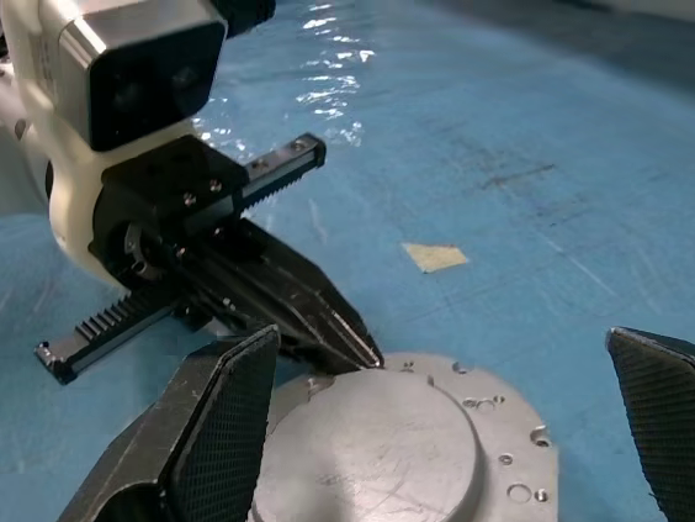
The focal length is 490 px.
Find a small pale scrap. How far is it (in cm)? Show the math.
Pixel: (434, 258)
Opposite edges: (412, 257), (467, 260)
Apparent size = √((467 - 412)² + (260 - 257)²) = 55 px
Actual size ≈ 2.8 cm
Distance from the camera = focal length × actual size / apparent size = 490 × 2.8 / 55 = 24.9 cm
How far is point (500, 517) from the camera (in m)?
0.108
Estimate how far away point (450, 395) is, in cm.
13.8
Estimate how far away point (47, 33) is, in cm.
12.2
